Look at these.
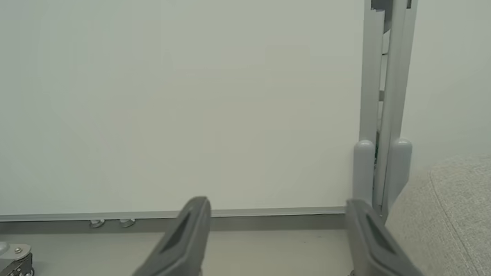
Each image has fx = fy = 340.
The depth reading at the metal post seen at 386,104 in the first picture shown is 62 centimetres.
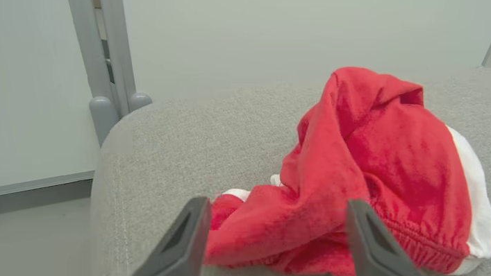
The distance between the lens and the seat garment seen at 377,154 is 19 centimetres.
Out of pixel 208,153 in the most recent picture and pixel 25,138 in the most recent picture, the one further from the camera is pixel 25,138 in the most recent picture.
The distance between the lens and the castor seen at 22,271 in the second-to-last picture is 73 centimetres.
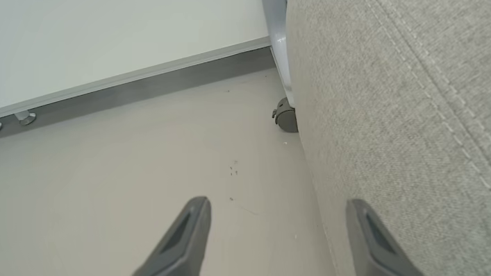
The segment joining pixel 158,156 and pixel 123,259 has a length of 20 centimetres.
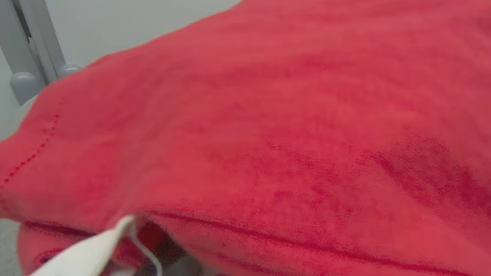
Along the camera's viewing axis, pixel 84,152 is 11 centimetres out.
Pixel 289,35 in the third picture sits 35 centimetres from the camera.
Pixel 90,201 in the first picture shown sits 81 centimetres from the camera.
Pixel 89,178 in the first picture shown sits 78 centimetres from the camera.
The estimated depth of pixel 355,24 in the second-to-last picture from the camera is 20 centimetres.
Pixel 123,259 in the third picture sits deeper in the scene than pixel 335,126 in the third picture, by 29 centimetres.
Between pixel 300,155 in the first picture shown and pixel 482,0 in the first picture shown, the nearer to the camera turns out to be pixel 482,0 in the first picture shown.
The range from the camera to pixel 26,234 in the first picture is 91 centimetres.
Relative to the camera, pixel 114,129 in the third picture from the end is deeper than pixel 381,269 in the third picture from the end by 32 centimetres.
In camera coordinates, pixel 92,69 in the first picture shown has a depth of 67 centimetres.
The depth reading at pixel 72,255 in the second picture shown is 62 centimetres.
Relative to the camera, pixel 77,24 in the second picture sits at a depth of 59 centimetres.
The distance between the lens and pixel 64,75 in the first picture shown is 69 centimetres.
